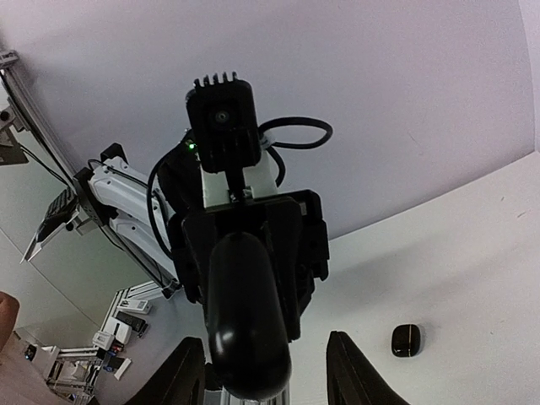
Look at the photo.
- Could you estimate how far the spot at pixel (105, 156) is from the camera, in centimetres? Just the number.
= 39.7
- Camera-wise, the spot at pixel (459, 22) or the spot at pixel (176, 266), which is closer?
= spot at pixel (176, 266)
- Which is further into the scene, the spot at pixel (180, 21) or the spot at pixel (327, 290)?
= spot at pixel (327, 290)
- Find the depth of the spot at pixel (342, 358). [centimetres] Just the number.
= 7.6
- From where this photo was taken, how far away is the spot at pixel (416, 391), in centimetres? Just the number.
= 30.8
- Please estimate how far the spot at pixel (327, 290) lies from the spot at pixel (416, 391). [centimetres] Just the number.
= 26.5
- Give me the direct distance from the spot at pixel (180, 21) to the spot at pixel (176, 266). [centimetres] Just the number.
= 44.2
